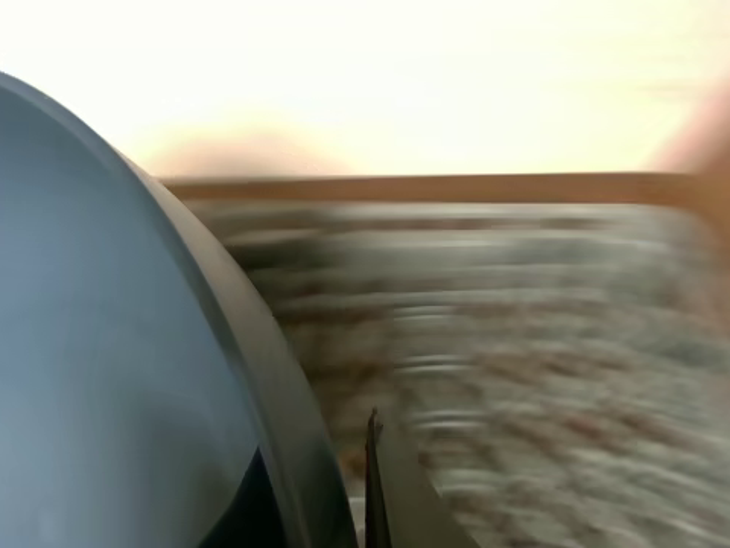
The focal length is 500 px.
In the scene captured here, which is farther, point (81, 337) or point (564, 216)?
point (564, 216)

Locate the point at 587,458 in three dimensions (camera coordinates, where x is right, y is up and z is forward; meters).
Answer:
(0.185, -0.154, 0.419)

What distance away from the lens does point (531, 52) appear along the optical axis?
488 millimetres

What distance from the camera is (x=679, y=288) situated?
48.1cm

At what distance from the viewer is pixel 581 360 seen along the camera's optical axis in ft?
1.51

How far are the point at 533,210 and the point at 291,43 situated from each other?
10.59 inches

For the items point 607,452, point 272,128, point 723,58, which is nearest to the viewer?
point 607,452

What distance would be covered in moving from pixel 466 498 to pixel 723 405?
227 millimetres

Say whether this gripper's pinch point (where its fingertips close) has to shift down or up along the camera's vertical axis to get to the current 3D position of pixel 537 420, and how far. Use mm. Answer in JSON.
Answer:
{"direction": "down", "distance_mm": 92}

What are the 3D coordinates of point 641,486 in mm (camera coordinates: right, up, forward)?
(223, -172, 409)

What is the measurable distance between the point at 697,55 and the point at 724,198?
6.29 inches

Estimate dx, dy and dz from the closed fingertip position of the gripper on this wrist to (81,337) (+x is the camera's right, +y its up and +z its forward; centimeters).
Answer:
(-7.5, 1.6, 4.1)

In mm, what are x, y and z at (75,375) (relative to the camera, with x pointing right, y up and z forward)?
(-82, -29, 136)

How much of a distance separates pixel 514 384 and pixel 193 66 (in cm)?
39.2

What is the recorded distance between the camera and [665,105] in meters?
0.60

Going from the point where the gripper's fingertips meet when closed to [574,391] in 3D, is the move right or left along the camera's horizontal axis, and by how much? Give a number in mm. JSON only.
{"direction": "right", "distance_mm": 190}

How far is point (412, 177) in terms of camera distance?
1.957 ft

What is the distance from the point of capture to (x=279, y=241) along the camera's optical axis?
0.45 metres

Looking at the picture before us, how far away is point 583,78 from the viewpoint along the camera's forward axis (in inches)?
20.96

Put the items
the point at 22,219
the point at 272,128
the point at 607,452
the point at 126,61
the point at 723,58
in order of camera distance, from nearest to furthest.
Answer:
the point at 22,219 → the point at 126,61 → the point at 607,452 → the point at 272,128 → the point at 723,58

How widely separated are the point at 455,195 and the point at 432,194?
28 millimetres

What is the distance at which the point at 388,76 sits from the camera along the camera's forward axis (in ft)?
1.54

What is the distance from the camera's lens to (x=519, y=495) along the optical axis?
15.71 inches

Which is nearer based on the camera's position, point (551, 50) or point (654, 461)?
point (654, 461)

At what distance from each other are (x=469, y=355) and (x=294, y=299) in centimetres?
16.7

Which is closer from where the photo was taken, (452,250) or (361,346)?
(361,346)

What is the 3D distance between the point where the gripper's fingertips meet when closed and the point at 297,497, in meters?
0.03
